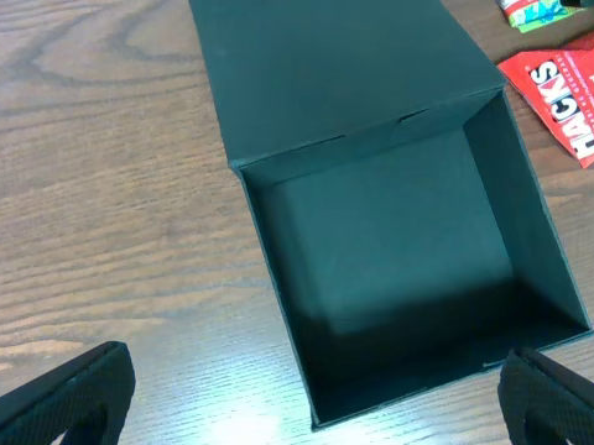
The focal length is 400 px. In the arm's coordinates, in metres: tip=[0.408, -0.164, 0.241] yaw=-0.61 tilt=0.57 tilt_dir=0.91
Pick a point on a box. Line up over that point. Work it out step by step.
Box: at (418, 270)
Where the gripper would land: (303, 296)
Gap right in the picture ≈ 0.099 m
Gap up in the picture ≈ 0.023 m
Picture right, in the arm's axes = (cos(yaw), sin(yaw)) = (cos(-0.61), sin(-0.61)) = (0.820, -0.573)
Picture up, in the arm's axes = (-sin(yaw), cos(yaw)) = (0.573, 0.820)
Move = gap right × picture right + gap up × picture up = 0.099 × (0.820, -0.573) + 0.023 × (0.573, 0.820) = (0.094, -0.038) m
Target = tip + move = (0.408, -0.164) + (0.094, -0.038) = (0.502, -0.202) m
Length of the move = √(0.094² + (-0.038)²) = 0.101 m
Lined up before the move (within 0.02 m)? 0.101 ≥ 0.02, so no
